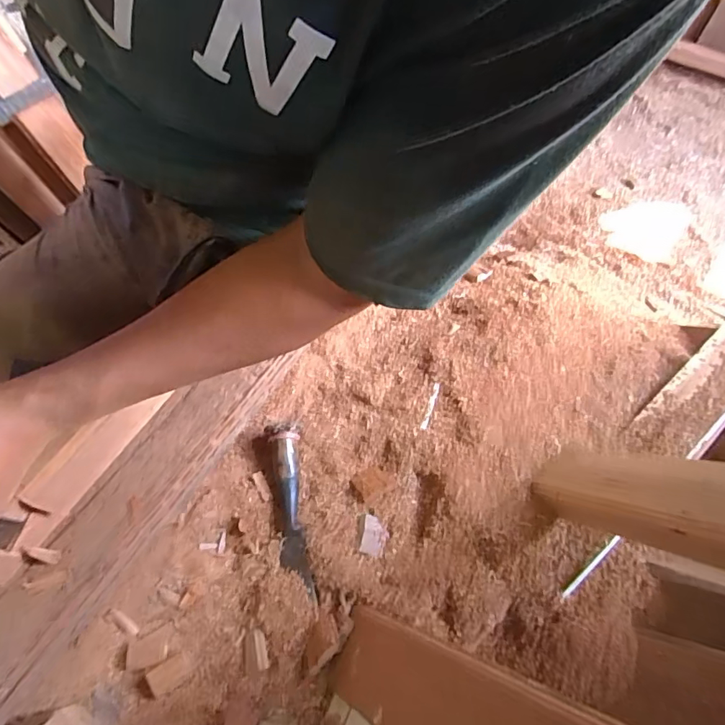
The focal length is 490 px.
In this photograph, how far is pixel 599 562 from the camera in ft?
2.091

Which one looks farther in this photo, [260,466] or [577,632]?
[260,466]

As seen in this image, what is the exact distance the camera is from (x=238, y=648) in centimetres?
59.3

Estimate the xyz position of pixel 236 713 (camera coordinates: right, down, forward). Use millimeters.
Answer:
(-138, 383, 540)

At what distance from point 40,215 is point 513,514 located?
144.9cm

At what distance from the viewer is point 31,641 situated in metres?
0.482

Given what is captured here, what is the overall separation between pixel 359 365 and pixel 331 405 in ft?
0.274

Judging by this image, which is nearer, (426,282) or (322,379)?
(426,282)

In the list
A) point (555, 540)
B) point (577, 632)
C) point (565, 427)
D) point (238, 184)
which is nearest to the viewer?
point (238, 184)

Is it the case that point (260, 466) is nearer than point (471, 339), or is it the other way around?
point (260, 466)

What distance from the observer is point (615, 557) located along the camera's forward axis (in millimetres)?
645

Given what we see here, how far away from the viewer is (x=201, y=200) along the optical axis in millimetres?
372

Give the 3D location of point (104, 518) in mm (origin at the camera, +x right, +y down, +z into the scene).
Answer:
(-283, 171, 543)

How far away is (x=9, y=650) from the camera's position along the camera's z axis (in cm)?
47.6

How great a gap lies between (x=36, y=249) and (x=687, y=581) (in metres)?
0.781

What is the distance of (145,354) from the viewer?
33.6cm

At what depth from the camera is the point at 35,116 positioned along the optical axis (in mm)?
1056

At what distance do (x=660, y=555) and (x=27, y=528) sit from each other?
28.78 inches

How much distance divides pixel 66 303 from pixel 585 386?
0.750 meters

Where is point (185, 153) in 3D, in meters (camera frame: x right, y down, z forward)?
(-0.113, -0.134, 0.316)

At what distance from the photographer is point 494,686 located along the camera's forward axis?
1.275ft

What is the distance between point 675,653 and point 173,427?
608mm

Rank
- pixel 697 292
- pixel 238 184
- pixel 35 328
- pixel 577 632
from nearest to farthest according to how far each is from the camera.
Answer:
pixel 238 184 → pixel 35 328 → pixel 577 632 → pixel 697 292
